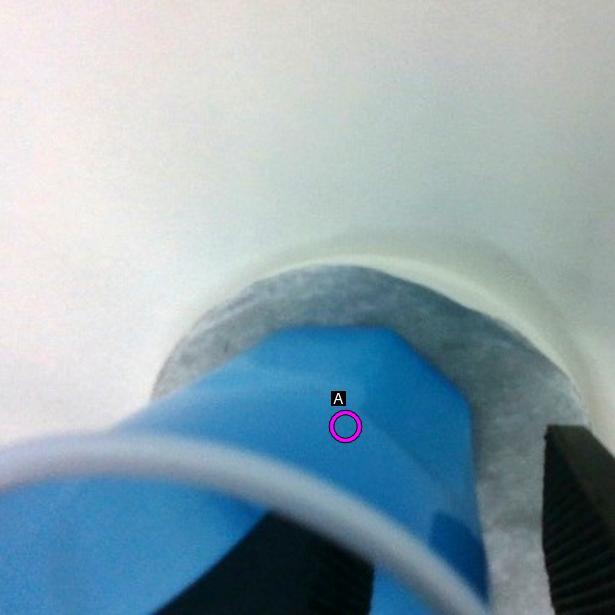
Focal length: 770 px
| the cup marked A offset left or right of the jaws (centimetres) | 2 to the left |
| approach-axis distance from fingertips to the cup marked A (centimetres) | 1 |
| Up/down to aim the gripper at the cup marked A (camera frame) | up |
